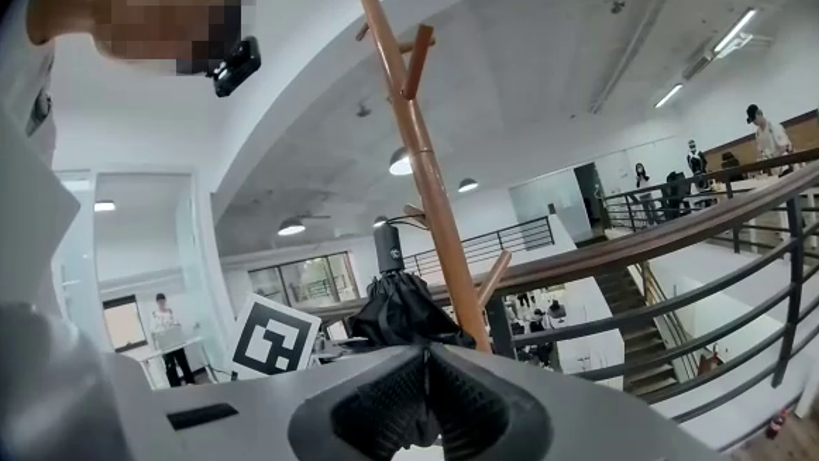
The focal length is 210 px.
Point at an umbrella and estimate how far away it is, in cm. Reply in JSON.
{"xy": [396, 303], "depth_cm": 23.1}
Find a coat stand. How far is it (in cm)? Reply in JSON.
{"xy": [419, 151], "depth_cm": 24.7}
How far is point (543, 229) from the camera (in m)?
5.450
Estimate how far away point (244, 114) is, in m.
1.162
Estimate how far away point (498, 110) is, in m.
3.933
